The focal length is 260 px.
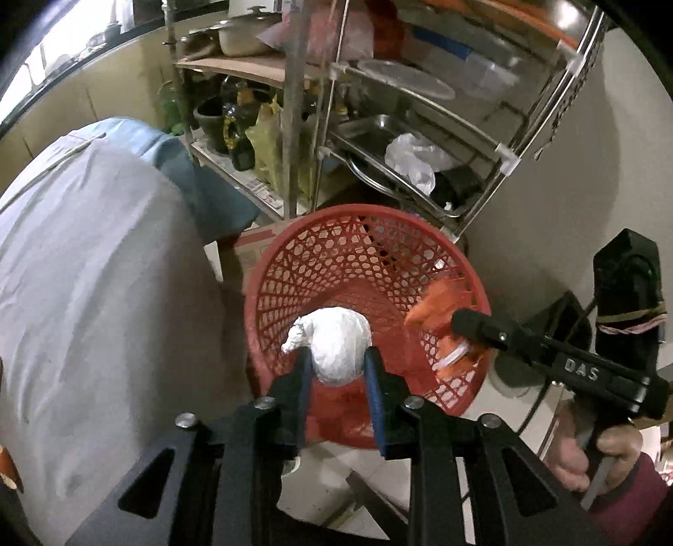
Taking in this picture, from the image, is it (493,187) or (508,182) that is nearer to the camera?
(493,187)

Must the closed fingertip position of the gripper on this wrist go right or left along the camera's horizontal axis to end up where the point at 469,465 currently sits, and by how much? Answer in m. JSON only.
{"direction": "right", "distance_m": 0.044}

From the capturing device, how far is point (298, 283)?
0.924 ft

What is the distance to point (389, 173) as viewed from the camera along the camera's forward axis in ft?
1.319

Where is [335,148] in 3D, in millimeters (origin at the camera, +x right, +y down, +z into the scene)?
(0, -281, 464)

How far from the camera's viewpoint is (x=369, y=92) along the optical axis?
2.133 feet

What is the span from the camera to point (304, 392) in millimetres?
93

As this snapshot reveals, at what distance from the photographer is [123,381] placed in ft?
0.370

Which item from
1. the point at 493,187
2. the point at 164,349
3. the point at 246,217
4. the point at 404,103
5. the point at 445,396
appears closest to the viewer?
the point at 164,349

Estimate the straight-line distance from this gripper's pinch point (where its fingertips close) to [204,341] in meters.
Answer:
0.121

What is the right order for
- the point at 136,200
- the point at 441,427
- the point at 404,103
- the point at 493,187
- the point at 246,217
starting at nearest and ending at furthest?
the point at 441,427, the point at 136,200, the point at 493,187, the point at 246,217, the point at 404,103

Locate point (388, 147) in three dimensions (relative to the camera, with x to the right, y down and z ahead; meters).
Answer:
(0.107, -0.287, 0.461)

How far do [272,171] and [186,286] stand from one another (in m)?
0.543

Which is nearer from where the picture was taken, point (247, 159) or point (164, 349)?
point (164, 349)

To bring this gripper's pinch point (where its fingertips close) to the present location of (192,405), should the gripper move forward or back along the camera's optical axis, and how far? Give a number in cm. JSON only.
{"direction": "forward", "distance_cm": 2.1}

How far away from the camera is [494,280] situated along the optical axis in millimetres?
826

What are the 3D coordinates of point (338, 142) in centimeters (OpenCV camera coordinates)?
(0.6, -28.1, 43.9)

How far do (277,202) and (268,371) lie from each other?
621 mm

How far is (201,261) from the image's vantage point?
0.201 m

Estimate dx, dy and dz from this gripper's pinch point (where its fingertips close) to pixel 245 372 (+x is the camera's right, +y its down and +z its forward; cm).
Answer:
(-9.3, 5.2, 11.4)

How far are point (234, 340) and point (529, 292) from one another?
0.931 m

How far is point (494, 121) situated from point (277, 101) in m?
0.554

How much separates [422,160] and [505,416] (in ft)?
2.994

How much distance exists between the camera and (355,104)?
0.672 metres

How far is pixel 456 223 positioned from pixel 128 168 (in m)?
0.465

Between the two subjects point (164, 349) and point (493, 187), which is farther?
point (493, 187)

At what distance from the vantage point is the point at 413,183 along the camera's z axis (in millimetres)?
418
